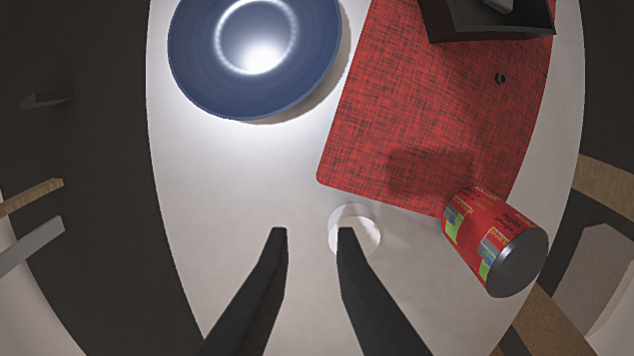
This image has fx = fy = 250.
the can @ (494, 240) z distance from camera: 16.3 cm
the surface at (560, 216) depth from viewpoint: 25.7 cm
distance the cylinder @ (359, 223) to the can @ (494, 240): 12.3 cm
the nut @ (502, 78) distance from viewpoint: 20.5 cm
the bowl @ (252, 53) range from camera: 20.8 cm
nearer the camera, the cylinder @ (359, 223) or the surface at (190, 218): the cylinder @ (359, 223)
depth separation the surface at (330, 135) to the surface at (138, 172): 98.5 cm
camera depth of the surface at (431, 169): 24.2 cm
